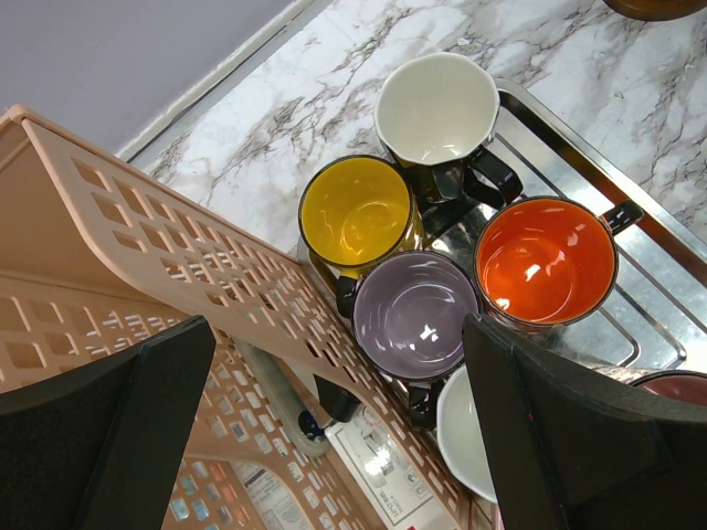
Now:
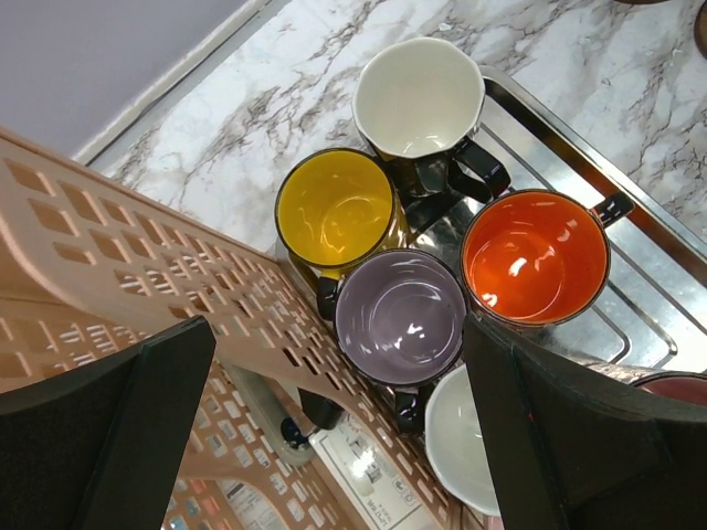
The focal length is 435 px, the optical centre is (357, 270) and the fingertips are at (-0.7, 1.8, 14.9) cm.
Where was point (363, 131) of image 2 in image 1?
[383, 140]
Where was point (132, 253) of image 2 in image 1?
[174, 244]
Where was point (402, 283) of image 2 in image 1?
[417, 285]
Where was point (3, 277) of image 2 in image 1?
[57, 265]
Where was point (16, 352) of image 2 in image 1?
[65, 334]
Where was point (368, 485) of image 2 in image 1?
[380, 477]
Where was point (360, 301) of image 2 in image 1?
[377, 301]
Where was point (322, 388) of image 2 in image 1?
[340, 379]
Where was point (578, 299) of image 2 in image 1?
[586, 302]
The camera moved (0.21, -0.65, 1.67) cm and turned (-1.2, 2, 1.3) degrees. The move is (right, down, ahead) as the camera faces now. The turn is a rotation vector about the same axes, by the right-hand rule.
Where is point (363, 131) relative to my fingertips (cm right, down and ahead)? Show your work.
Same point in image 1: (383, 140)
Lens distortion: small
Without the rotation = (383, 140) rotated by (1.2, -2, -1.3) degrees = (365, 130)
Disparity in x = 365 - 363 = 2 px, too small to triangulate
Depth ~ 27.7 cm
Right of the camera = (x - centre x) * depth / focal length = (363 - 357) * 27.7 / 435 = 0.4 cm
Down from the camera = (y - centre y) * depth / focal length = (131 - 270) * 27.7 / 435 = -8.9 cm
From the fingertips = (right, down, depth) - fingertips = (0.4, -8.9, 27.7) - (-0.7, 1.8, 14.9) = (1.1, -10.7, 12.8) cm
Between the fingers? no
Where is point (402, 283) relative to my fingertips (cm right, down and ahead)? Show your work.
Same point in image 1: (417, 285)
Lens distortion: small
Without the rotation = (417, 285) rotated by (1.2, -2, -1.3) degrees = (402, 275)
Disparity in y = 275 - 283 = -8 px, too small to triangulate
Depth ~ 35.1 cm
Right of the camera = (x - centre x) * depth / focal length = (402 - 357) * 35.1 / 435 = 3.6 cm
Down from the camera = (y - centre y) * depth / focal length = (283 - 270) * 35.1 / 435 = 1.0 cm
From the fingertips = (right, down, depth) - fingertips = (3.6, 1.0, 35.1) - (-0.7, 1.8, 14.9) = (4.3, -0.8, 20.2) cm
Between the fingers? no
